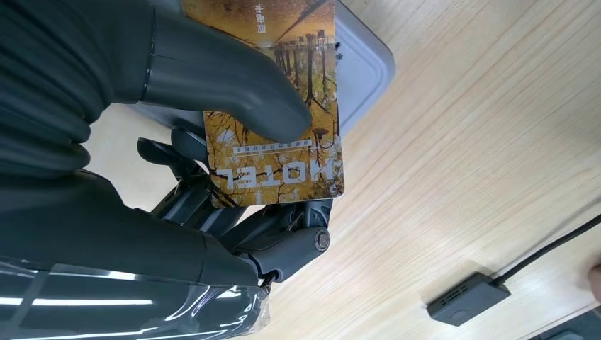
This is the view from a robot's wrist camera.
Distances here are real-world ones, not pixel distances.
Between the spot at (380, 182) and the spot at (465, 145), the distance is 5 cm.
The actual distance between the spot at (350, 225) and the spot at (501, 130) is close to 11 cm.
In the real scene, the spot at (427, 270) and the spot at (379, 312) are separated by 6 cm, point to point.
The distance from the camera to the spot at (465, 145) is 17 cm.
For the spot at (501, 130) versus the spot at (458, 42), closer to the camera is the spot at (458, 42).
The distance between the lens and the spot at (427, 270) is 24 cm.
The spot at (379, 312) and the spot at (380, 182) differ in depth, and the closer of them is the spot at (380, 182).
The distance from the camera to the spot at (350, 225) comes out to 21 cm.
